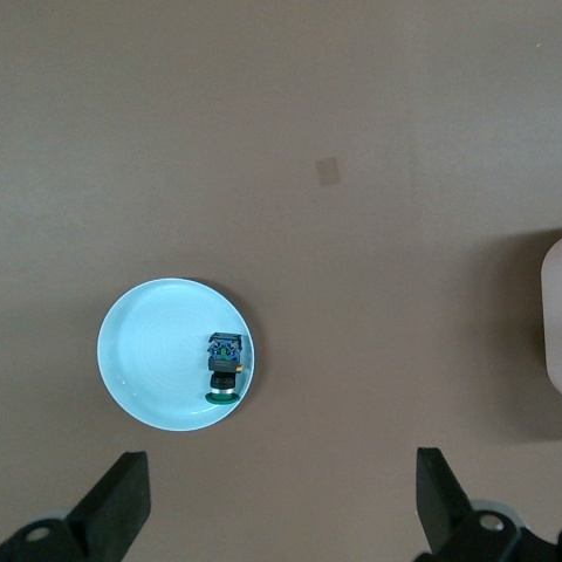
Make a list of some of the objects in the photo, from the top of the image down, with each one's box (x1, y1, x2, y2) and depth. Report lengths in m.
- light blue plate: [97, 279, 254, 431], 0.546 m
- small toy figure: [206, 333, 242, 405], 0.515 m

